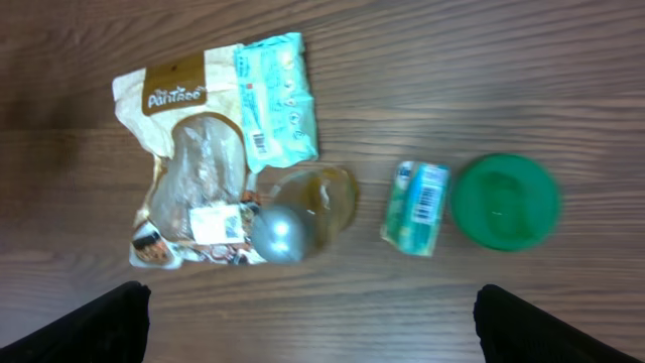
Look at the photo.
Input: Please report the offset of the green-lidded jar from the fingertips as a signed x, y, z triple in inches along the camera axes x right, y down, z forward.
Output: (4.8, -0.9, 4.7)
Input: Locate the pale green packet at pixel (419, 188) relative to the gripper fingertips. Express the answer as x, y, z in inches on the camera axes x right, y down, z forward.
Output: (3.1, -1.1, 6.5)
